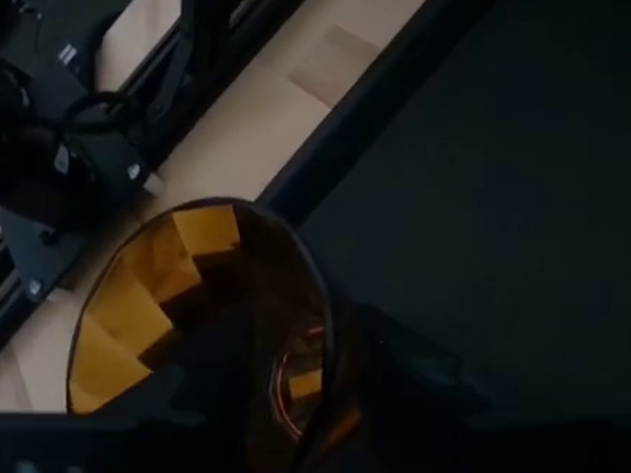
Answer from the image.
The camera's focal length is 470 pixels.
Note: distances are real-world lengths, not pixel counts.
[INFO] Distance (the spot at (61, 338), the spot at (119, 227)): 3 inches
[INFO] the spot at (413, 165) to the spot at (527, 390) dist: 4 inches
[INFO] range to the spot at (386, 446): 3 inches
